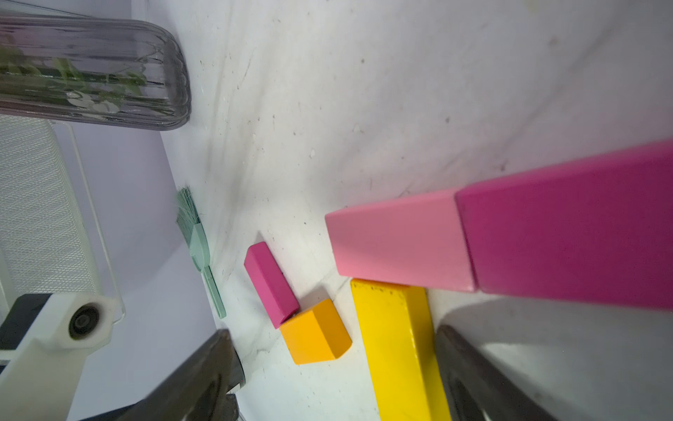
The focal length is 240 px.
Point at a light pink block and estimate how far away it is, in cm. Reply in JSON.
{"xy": [396, 244], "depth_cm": 8.5}
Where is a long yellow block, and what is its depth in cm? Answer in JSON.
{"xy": [396, 346], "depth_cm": 9.7}
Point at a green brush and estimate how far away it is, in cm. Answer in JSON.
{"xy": [198, 241], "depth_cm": 36.1}
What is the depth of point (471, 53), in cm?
6.9
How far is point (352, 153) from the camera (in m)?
0.110
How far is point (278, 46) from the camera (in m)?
0.131
